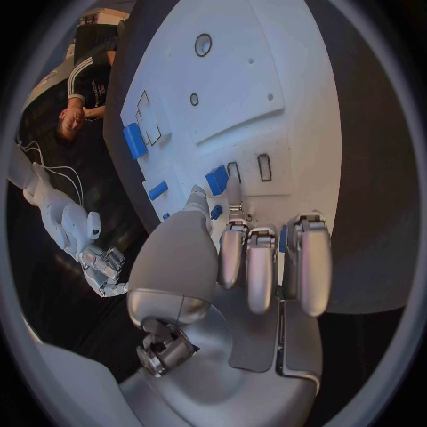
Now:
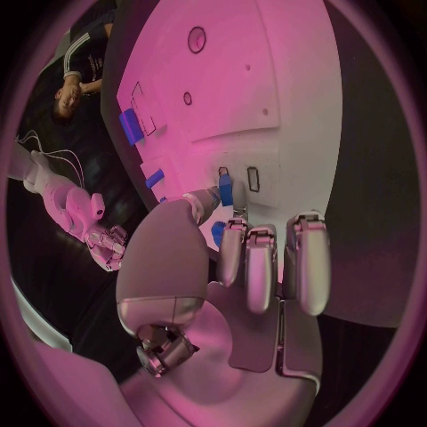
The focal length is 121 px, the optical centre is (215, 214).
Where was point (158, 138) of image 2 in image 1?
[162, 148]
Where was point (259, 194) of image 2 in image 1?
[271, 183]
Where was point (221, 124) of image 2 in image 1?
[229, 116]
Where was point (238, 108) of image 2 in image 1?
[245, 99]
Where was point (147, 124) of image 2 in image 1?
[152, 133]
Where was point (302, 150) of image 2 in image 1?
[308, 128]
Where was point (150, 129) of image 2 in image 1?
[155, 137]
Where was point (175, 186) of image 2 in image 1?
[179, 198]
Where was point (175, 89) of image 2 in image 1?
[182, 93]
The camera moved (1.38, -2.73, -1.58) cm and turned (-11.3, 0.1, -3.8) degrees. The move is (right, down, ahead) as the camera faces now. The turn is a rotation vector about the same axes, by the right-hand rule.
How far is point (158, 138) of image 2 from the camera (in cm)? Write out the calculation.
In image 1: (162, 148)
Lens distortion: too large to triangulate
Depth ~ 18.5 cm
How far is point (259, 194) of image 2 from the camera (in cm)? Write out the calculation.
In image 1: (271, 183)
Lens distortion: too large to triangulate
Depth ~ 12.8 cm
